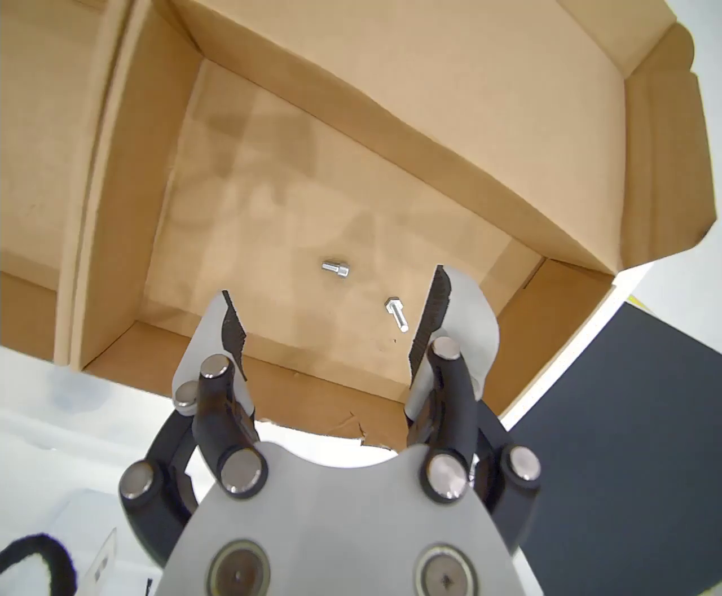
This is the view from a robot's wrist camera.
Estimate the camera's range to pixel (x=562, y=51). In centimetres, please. Approximately 18.1 centimetres.
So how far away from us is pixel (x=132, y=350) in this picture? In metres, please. Looks like 0.200 metres.
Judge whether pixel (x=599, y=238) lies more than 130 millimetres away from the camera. Yes
